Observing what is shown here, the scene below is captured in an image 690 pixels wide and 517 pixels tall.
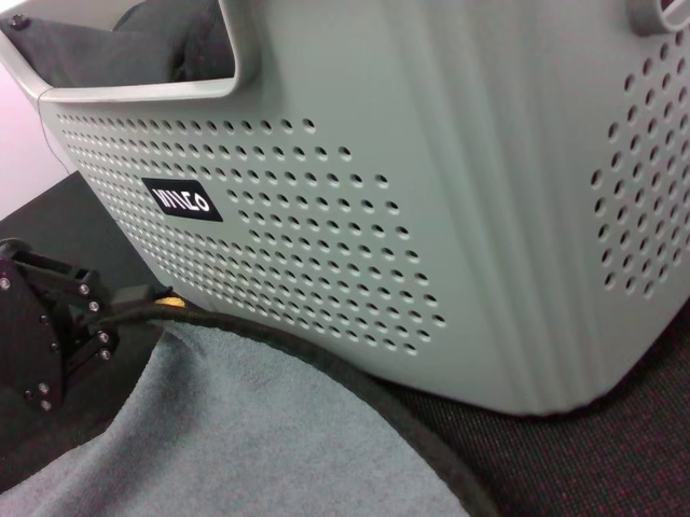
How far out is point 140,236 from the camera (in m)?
0.360

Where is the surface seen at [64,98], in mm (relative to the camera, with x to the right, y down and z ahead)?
(-121, -68, 277)

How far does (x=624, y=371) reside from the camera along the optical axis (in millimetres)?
231

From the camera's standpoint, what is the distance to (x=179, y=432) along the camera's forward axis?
306 mm

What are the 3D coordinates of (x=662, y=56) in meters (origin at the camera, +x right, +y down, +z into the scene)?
(0.085, -0.056, 0.181)

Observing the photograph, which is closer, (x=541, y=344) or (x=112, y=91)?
(x=541, y=344)

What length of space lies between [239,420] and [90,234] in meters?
0.373

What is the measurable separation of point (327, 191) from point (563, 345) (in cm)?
8.8

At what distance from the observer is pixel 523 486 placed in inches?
9.23

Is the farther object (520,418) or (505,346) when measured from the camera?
(520,418)

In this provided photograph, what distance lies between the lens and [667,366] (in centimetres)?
24.7

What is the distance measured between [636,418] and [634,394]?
10 millimetres

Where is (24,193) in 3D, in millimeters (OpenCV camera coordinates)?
(-374, -77, 751)

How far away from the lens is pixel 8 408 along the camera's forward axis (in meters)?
0.406

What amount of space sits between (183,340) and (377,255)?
6.70 inches

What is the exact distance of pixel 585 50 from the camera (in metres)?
0.156

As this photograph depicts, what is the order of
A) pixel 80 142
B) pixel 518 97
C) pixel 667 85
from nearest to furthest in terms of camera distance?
pixel 518 97, pixel 667 85, pixel 80 142

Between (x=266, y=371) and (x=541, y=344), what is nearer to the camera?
(x=541, y=344)

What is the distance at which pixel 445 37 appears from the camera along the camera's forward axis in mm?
144

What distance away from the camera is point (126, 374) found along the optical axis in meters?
0.387

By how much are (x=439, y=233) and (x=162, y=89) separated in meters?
0.107

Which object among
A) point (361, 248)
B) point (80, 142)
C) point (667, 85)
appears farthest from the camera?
point (80, 142)

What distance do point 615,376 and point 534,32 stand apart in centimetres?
13.2
